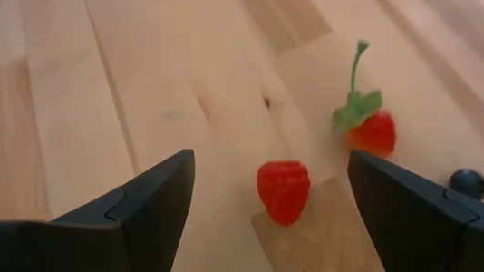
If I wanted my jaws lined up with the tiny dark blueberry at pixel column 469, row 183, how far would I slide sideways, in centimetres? right: 8.3 cm
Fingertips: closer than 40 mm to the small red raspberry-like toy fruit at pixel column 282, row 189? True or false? true
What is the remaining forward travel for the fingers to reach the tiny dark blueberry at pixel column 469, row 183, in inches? 0.4 in
